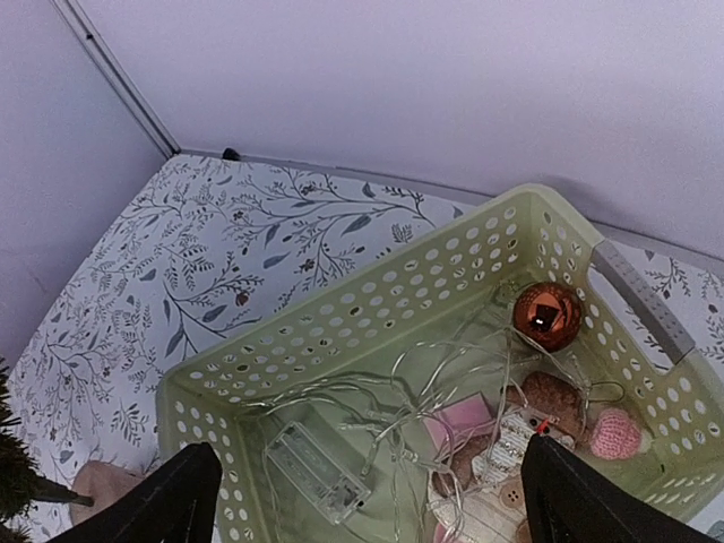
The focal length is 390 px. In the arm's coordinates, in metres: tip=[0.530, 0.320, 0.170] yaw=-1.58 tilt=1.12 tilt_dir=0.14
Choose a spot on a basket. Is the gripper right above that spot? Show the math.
Basket: pixel (526, 234)
Where the gripper would land: (434, 493)
Error right in the picture: about 0.086 m
Error up in the picture: about 0.158 m
Picture right, in the arm's axes = (cos(yaw), sin(yaw)) = (cos(-1.58), sin(-1.58)) = (-0.009, -1.000)
Picture up, in the arm's axes = (-sin(yaw), cos(yaw)) = (1.000, -0.009)
Move = error right * picture right + error up * picture up = 0.086 * (-0.009, -1.000) + 0.158 * (1.000, -0.009) = (0.157, -0.087) m
Target = tip + move = (0.530, 0.320) + (0.157, -0.087) = (0.687, 0.233) m
Length of the move = sqrt(0.157^2 + (-0.087)^2) = 0.179 m
Lined up (within 0.02 m)? 0.179 >= 0.02, so no
